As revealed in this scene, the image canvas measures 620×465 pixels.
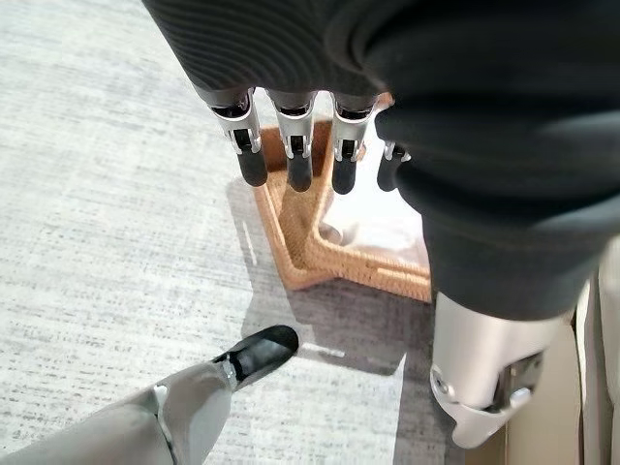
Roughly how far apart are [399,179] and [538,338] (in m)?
0.050

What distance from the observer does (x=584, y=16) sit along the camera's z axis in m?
0.041

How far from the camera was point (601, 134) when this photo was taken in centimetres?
4.7

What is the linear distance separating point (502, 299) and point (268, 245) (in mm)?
557

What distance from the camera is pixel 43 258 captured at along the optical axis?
20.86 inches

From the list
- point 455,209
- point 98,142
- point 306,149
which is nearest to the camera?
point 455,209

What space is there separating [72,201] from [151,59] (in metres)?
0.385

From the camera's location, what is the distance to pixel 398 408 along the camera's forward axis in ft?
1.803

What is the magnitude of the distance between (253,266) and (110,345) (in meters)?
0.264

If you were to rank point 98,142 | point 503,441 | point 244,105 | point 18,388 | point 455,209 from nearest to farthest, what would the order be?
1. point 455,209
2. point 244,105
3. point 503,441
4. point 18,388
5. point 98,142

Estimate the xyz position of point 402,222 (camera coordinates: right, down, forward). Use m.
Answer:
(0.121, -0.040, 0.426)

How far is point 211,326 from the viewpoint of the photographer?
0.540 m

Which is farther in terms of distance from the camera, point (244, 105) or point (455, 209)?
point (244, 105)

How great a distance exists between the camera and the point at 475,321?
74 millimetres

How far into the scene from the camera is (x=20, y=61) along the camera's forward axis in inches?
25.23

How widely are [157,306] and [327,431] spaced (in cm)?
36.5

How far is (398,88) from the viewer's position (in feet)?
0.202

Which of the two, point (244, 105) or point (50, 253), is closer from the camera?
point (244, 105)

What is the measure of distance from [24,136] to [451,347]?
0.836 metres

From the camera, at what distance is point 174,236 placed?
1.908 ft

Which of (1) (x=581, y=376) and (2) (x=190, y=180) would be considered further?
(2) (x=190, y=180)

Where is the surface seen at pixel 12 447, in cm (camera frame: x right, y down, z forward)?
(-44.9, 29.0, 43.7)

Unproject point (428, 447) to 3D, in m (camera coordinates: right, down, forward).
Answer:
(0.199, 0.348, 0.539)
